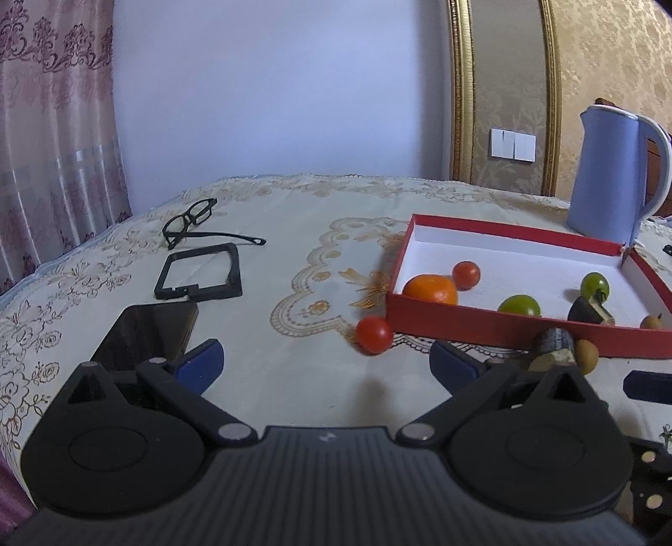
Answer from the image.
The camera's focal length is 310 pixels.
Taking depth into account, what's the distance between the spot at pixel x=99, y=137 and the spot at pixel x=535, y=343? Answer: Just about 140.2 centimeters.
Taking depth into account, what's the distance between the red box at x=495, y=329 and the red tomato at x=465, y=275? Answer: Just about 8.0 centimeters.
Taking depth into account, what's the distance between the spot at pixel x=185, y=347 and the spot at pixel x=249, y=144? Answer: Just about 92.7 centimeters.
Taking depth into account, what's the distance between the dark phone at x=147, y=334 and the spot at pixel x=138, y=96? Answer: Just about 115.1 centimeters.
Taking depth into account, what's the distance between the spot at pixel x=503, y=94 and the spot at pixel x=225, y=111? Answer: Just about 93.0 centimeters.
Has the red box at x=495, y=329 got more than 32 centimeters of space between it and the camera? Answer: No.
